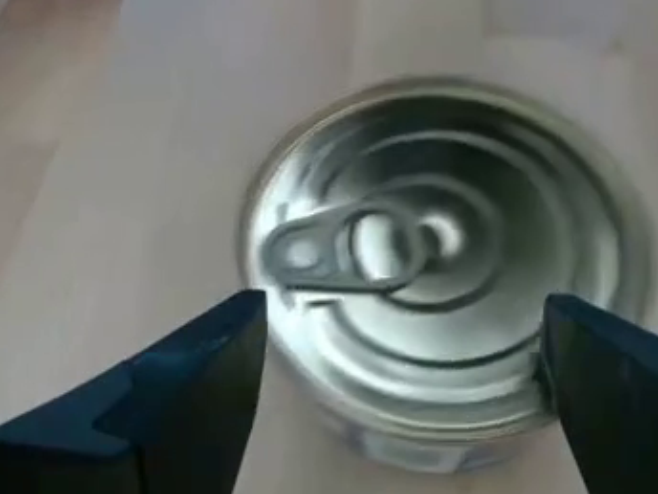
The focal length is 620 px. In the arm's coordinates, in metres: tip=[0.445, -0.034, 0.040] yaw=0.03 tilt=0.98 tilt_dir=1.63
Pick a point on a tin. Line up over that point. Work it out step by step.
Tin: at (450, 276)
Going straight down, the gripper lands at: (406, 343)
Offset right in the picture ≈ 0.009 m
Offset up in the picture ≈ 0.014 m
Picture right, in the arm's axes = (cos(yaw), sin(yaw)) = (cos(0.03), sin(0.03)) = (1.000, 0.030)
Picture up, in the arm's axes = (-sin(yaw), cos(yaw)) = (-0.030, 1.000)
Move = offset right × picture right + offset up × picture up = 0.009 × (1.000, 0.030) + 0.014 × (-0.030, 1.000) = (0.009, 0.014) m
Target = tip + move = (0.445, -0.034) + (0.009, 0.014) = (0.454, -0.020) m
Distance to move = √(0.009² + 0.014²) = 0.017 m
Already lined up (within 0.02 m)? 0.017 < 0.02, so yes
